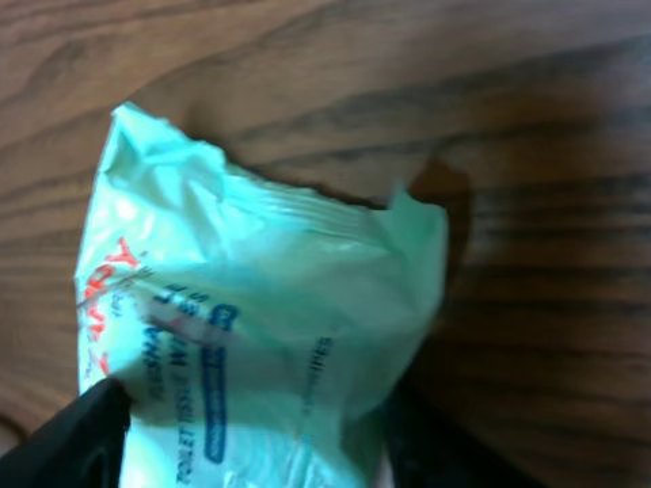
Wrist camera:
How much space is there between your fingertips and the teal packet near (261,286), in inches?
Estimated at 1.2 inches.
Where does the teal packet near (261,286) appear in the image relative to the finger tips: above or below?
The teal packet near (261,286) appears above the finger tips in the image.
